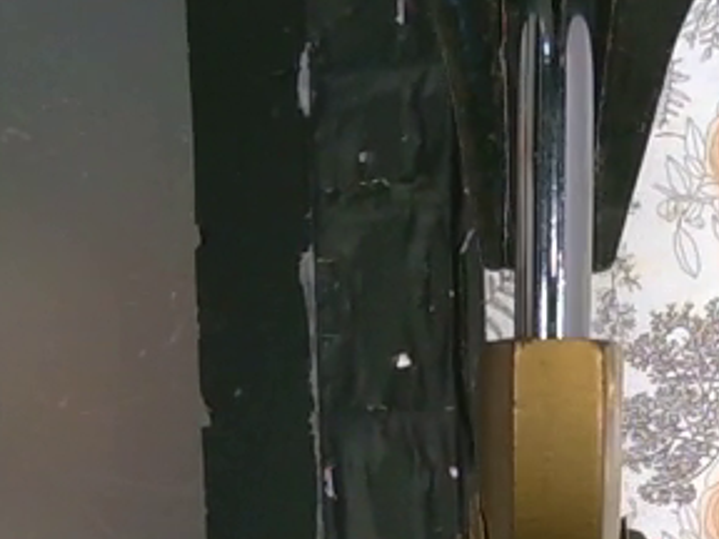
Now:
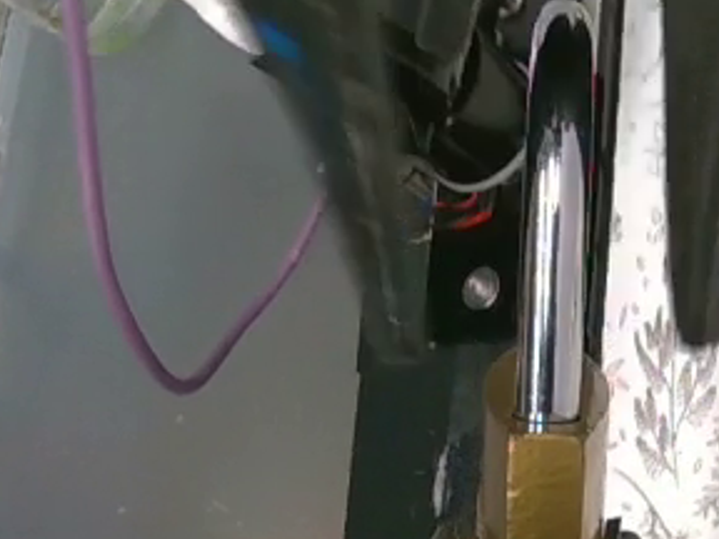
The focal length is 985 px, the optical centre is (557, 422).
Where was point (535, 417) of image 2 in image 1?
moved
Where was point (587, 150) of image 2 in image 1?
moved
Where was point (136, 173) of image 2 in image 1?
out of view
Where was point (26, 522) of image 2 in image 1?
out of view
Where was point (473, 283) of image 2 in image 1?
out of view
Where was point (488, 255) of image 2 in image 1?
out of view
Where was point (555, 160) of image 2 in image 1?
moved
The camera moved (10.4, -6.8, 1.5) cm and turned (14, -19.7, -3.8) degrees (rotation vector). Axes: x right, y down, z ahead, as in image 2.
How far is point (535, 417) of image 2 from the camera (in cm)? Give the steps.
Same point in image 1: it moved, so can't triangulate
Estimated depth ~ 11.1 cm
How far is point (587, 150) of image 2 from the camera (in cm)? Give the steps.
Same point in image 1: it moved, so can't triangulate
Estimated depth ~ 11.1 cm
